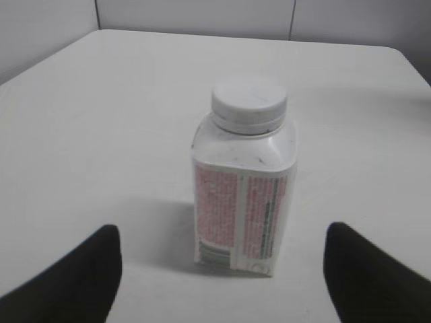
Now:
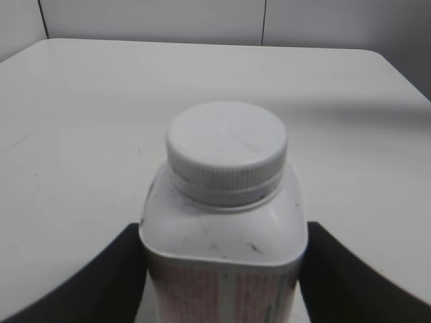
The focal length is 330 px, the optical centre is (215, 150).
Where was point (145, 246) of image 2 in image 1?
[195, 159]
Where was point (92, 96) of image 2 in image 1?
[139, 79]
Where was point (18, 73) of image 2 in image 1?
[77, 58]
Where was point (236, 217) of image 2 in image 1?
[251, 141]
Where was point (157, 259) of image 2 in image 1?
[202, 166]
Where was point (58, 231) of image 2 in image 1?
[119, 176]
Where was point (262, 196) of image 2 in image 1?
[268, 131]
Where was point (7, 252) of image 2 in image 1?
[83, 188]
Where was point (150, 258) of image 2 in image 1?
[197, 166]
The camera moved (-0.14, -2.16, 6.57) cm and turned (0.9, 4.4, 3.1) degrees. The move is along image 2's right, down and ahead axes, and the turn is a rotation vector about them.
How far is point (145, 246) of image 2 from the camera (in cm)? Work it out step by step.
Match in image 1: (195, 159)
Lens distortion: small
Corrected for the turn = (195, 159) rotated by (-0.9, -4.4, -3.1) degrees = (170, 166)
Parallax in y = 166 - 246 = -80 px
Pixels from centre = 166 - 150 = 16 px
Depth = (focal length · move down - pixels from centre · move ahead) / parallax = (330 · (-2.16) - 16 · 6.57) / (-80) = (-712.8 - 105.12) / (-80) = -817.92 / (-80) = 10.2 cm
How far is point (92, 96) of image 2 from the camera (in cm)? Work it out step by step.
Match in image 1: (139, 79)
Lens distortion: small
Corrected for the turn = (139, 79) rotated by (-0.9, -4.4, -3.1) degrees = (108, 88)
Parallax in x = 108 - 92 = 16 px
Pixels from centre = 108 - 215 = -107 px
Depth = (focal length · move right - pixels from centre · move ahead) / parallax = (330 · (-0.14) - (-107) · 6.57) / 16 = (-46.2 - (-702.99)) / 16 = 656.79 / 16 = 41.0 cm
